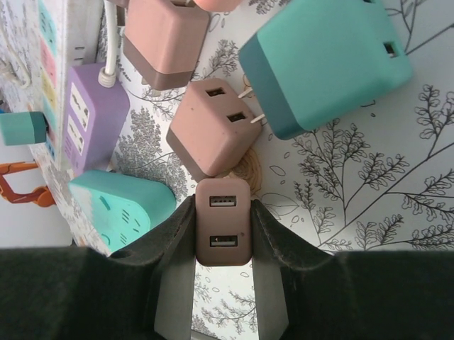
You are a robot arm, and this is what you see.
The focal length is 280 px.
is the teal charger located at [325, 64] on the gripper's right side
(yes/no) Answer: Yes.
How far do the arm's fingertips sit from the small teal plug located at [20, 127]? Answer in cm. Leave out the unit. Answer: 31.6
How far would my fingertips travel in a straight line to get to the pink USB charger located at [223, 236]? Answer in cm. Leave out the unit. Answer: 2.6
